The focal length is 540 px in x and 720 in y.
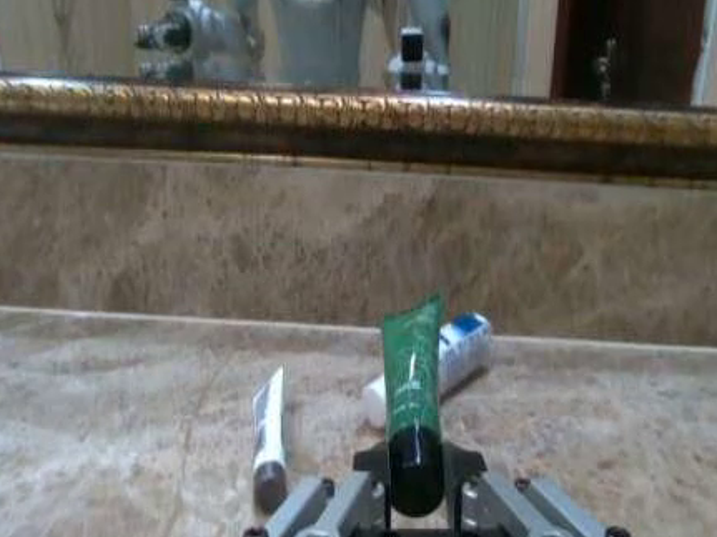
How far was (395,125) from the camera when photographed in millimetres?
503

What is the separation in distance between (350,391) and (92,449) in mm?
196

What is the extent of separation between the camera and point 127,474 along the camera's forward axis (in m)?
0.374

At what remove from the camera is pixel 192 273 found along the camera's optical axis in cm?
55.3

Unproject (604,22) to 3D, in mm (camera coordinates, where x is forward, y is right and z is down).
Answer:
(1445, 668, -501)

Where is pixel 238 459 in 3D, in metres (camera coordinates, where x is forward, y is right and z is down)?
(0.387, -0.085, 0.102)

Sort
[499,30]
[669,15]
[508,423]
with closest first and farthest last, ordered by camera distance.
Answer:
[508,423] → [669,15] → [499,30]

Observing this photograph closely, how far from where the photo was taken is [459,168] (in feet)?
1.689

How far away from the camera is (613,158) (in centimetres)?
49.5

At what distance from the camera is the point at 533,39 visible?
1.823 meters

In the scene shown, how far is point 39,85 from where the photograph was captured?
20.63 inches

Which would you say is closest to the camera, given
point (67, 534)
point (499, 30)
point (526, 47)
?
point (67, 534)

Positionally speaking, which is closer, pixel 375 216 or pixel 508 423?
pixel 508 423

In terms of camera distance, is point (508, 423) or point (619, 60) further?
point (619, 60)

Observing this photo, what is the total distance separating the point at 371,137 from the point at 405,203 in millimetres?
57

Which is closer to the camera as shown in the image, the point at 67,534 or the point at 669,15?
the point at 67,534

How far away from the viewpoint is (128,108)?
523mm

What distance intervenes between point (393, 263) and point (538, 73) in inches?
56.97

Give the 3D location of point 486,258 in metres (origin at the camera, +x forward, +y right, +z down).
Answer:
(0.525, 0.126, -0.007)

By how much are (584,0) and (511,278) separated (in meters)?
1.175

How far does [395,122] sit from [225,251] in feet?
0.634

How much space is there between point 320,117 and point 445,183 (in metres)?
0.126

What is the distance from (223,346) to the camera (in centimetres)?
51.5
